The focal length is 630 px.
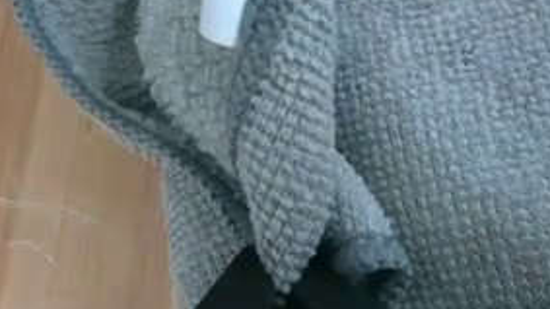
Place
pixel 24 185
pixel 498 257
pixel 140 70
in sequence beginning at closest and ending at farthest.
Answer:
pixel 498 257
pixel 140 70
pixel 24 185

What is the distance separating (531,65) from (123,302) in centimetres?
8.6

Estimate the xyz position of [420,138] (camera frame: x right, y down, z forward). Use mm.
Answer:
(23, -2, 104)

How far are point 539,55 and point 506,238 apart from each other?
0.100 feet

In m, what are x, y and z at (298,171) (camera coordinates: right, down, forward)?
(0.003, 0.003, 0.096)

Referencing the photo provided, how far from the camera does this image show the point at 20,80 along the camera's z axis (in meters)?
0.154

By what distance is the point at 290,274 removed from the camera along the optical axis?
9.2 cm

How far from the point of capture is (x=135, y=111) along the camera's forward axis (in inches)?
4.67

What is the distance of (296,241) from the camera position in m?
0.094

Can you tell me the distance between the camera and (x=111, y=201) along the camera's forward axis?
133 millimetres

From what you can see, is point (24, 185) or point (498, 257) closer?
point (498, 257)

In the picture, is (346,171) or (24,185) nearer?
(346,171)

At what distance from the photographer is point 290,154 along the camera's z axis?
0.097 metres

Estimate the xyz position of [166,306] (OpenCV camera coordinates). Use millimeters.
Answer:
(-21, 29, 121)

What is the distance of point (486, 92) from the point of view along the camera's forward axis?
0.105m

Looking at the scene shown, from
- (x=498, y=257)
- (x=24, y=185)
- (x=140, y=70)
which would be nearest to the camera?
(x=498, y=257)

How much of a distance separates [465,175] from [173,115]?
49mm

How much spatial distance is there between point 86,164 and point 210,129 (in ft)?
0.155

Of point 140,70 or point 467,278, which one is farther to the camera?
point 140,70

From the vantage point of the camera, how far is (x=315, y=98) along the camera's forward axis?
0.101 meters

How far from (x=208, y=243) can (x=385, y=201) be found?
30mm

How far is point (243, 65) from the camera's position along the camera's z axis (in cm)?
10.3

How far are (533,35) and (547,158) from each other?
0.021 meters
